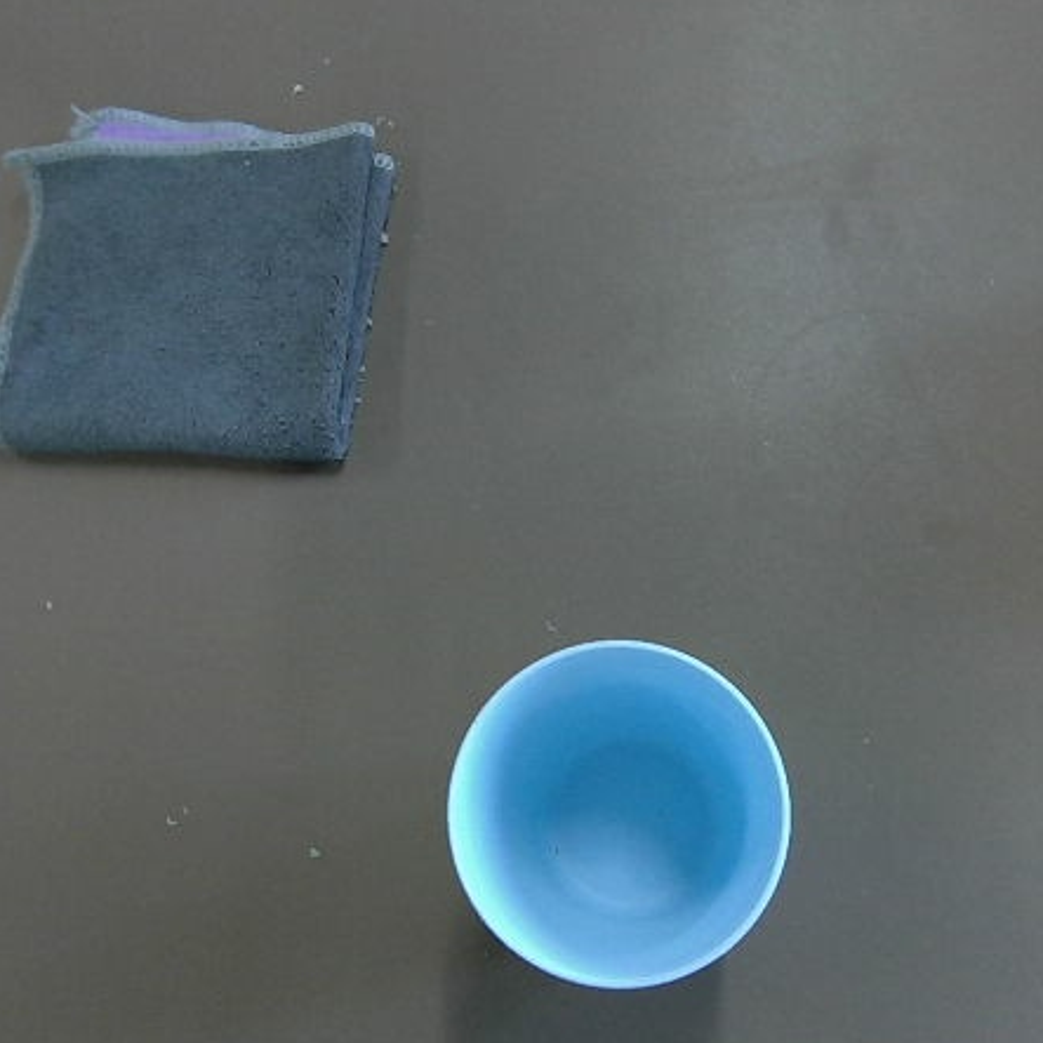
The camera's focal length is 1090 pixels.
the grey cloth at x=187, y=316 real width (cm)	12.5
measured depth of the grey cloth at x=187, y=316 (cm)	37.1
